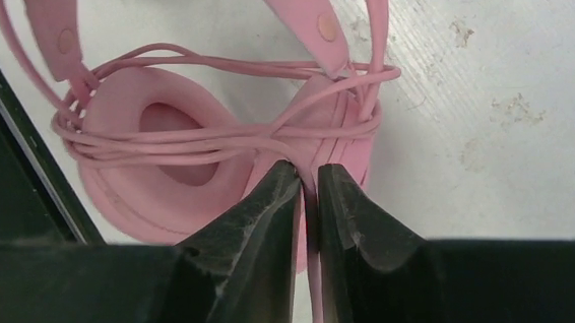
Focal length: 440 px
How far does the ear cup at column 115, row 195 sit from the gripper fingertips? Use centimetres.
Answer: 12.0 cm.
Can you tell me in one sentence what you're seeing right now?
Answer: Dark gripper fingers are at a pink cord wrapped around what looks like a pair of pink headphones, lying on a pale, scuffed surface.
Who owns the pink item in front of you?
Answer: Can't tell from the photo.
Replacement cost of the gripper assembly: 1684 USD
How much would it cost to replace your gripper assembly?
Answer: 1684 USD
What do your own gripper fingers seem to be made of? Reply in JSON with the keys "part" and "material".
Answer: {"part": "gripper fingers", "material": "black plastic or rubber"}
